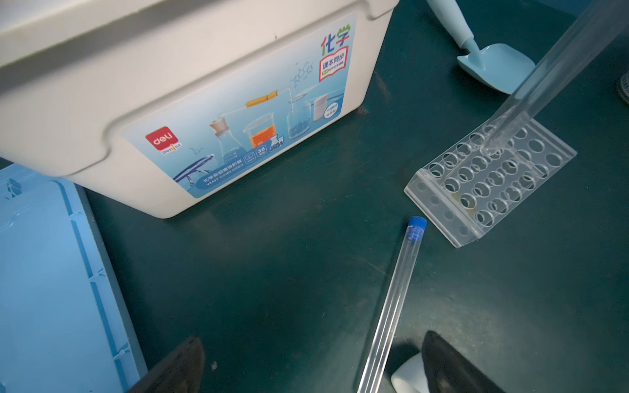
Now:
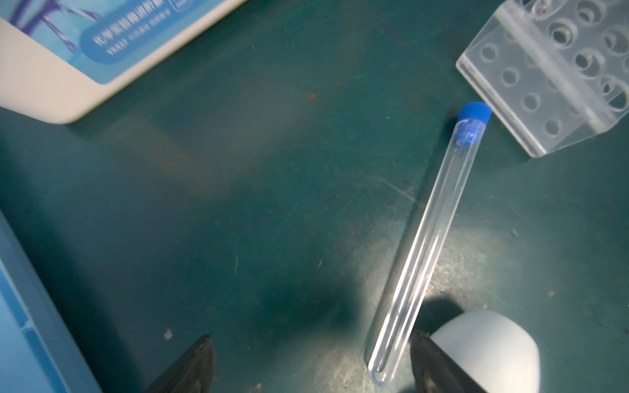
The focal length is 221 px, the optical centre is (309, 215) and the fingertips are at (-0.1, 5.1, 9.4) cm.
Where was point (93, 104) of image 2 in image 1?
[186, 208]
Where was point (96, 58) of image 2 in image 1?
[200, 187]
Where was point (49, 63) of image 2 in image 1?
[179, 192]
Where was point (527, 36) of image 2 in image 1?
[433, 186]
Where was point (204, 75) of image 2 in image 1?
[253, 191]
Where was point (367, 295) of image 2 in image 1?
[356, 340]
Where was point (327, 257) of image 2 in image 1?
[328, 311]
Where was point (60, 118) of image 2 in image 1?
[166, 215]
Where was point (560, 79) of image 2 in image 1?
[454, 210]
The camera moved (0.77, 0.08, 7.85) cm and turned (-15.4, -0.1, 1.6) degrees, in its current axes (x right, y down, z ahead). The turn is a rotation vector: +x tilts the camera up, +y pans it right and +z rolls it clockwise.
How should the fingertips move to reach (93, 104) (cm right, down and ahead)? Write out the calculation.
Same point in image 1: (186, 208)
Lens distortion: small
With the camera's turn undone = (186, 208) rotated by (15.4, 0.1, -1.6) degrees = (180, 150)
Parallax in x = 180 - 93 = 87 px
Pixels from centre = 180 - 309 = -129 px
Depth = (focal length × move right - pixels from centre × move ahead) / parallax = (221 × 0.77 - (-129) × 7.85) / 87 = (170.17 - (-1012.65)) / 87 = 1182.82 / 87 = 13.6 cm
Right of the camera ≈ -13.3 cm
Down from the camera ≈ -6.4 cm
Offset = (right, down, depth) - fingertips = (-13.3, -6.4, 13.6) - (-0.1, 5.1, 9.4) = (-13.2, -11.5, 4.2) cm
Between the fingers? no
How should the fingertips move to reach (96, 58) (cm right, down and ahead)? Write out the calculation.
Same point in image 1: (200, 187)
Lens distortion: small
With the camera's turn undone = (200, 187) rotated by (15.4, 0.1, -1.6) degrees = (191, 126)
Parallax in x = 191 - 96 = 95 px
Pixels from centre = 191 - 309 = -118 px
Depth = (focal length × move right - pixels from centre × move ahead) / parallax = (221 × 0.77 - (-118) × 7.85) / 95 = (170.17 - (-926.3)) / 95 = 1096.47 / 95 = 11.5 cm
Right of the camera ≈ -11.1 cm
Down from the camera ≈ -7.7 cm
Offset = (right, down, depth) - fingertips = (-11.1, -7.7, 11.5) - (-0.1, 5.1, 9.4) = (-11.0, -12.8, 2.1) cm
Between the fingers? no
